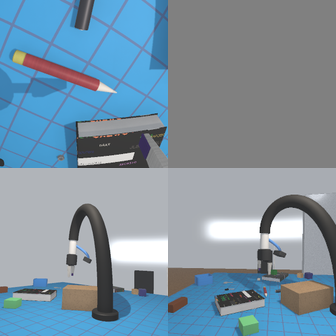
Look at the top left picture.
Prompt: Give me the range from the camera to the nut @ (x=61, y=157). I need it in centimeters. A rough figure will do.
Response: 26 centimetres

Prompt: What's the distance from my viewpoint to the marker @ (x=59, y=71)? I need it in centimeters. A rough figure will do.
Response: 18 centimetres

Prompt: Estimate depth: the battery @ (x=86, y=5). I need it in centimeters. A rough figure will do.
Response: 15 centimetres

Prompt: How far from the camera would you say the spot at (x=31, y=106) is? I need it in centimeters. A rough figure will do.
Response: 21 centimetres

Prompt: Report the point-to-point distance between the nut @ (x=61, y=157) and the battery @ (x=86, y=5). I need it in centimeters. A rough figure will do.
Response: 23 centimetres

Prompt: does the spot at (x=34, y=127) exceed 51 centimetres in distance from the camera
Response: no

